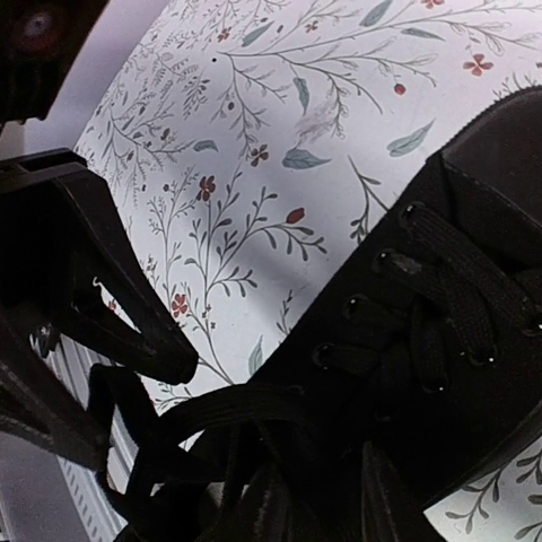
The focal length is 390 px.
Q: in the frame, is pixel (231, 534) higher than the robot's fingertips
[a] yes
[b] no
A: b
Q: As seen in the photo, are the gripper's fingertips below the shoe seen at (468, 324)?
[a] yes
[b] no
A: a
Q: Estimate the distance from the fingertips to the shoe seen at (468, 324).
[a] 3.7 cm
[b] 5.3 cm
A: b
